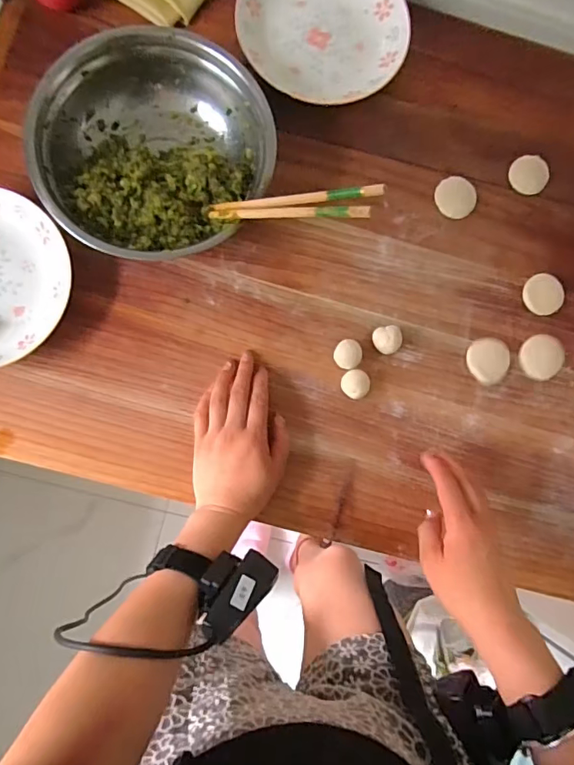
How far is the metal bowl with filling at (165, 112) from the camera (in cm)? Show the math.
Opposite edges: (23, 142), (277, 142)
Real size ≈ 24.7 cm
Size in pixels = 277 - 23 = 254 px
Focal length ≈ 490 px
Depth = focal length × real size / size in pixels = 490 × 24.7 / 254 = 47.6 cm
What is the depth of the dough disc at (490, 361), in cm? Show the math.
Opposite edges: (487, 337), (487, 386)
Real size ≈ 5.1 cm
Size in pixels = 386 - 337 = 49 px
Depth = focal length × real size / size in pixels = 490 × 5.1 / 49 = 51.0 cm
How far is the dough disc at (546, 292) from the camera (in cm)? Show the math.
Opposite edges: (521, 294), (565, 294)
Real size ≈ 4.7 cm
Size in pixels = 565 - 521 = 44 px
Depth = focal length × real size / size in pixels = 490 × 4.7 / 44 = 52.3 cm
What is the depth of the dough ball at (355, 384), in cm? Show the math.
Opposite edges: (355, 368), (355, 400)
Real size ≈ 3.2 cm
Size in pixels = 400 - 368 = 32 px
Depth = focal length × real size / size in pixels = 490 × 3.2 / 32 = 49.0 cm
